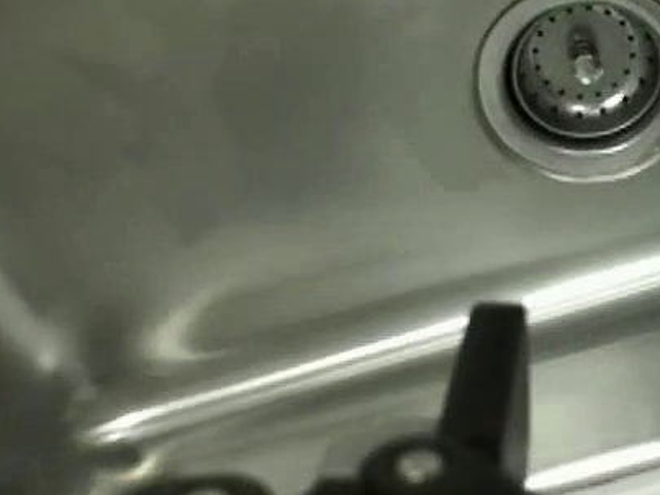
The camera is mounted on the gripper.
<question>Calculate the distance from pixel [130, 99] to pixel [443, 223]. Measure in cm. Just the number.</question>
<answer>16.9</answer>
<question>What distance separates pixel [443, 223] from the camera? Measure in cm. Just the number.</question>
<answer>65.6</answer>
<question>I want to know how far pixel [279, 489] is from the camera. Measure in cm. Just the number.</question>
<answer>68.0</answer>
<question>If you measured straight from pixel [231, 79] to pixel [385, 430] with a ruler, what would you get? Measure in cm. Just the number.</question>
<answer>20.3</answer>
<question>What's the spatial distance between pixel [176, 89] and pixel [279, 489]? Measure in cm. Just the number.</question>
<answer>22.1</answer>
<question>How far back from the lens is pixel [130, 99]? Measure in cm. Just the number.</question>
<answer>64.0</answer>
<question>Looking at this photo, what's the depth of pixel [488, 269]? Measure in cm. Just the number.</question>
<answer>66.5</answer>
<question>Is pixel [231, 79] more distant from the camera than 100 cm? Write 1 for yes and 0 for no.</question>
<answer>0</answer>
